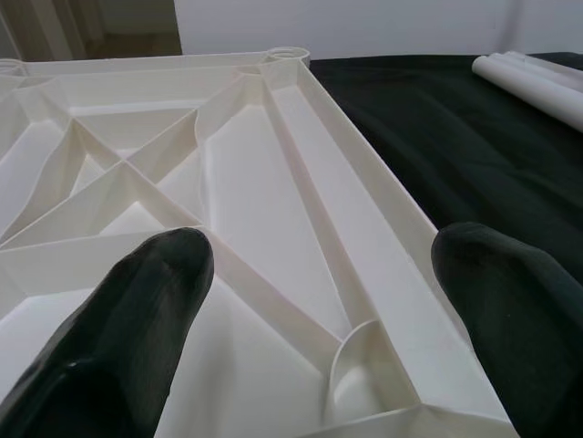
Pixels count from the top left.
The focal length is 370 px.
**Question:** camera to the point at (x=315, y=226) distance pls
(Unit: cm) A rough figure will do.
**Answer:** 22 centimetres

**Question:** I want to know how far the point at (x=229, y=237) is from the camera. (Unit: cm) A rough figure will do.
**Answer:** 22 centimetres

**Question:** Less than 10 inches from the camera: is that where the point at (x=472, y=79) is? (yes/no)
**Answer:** No

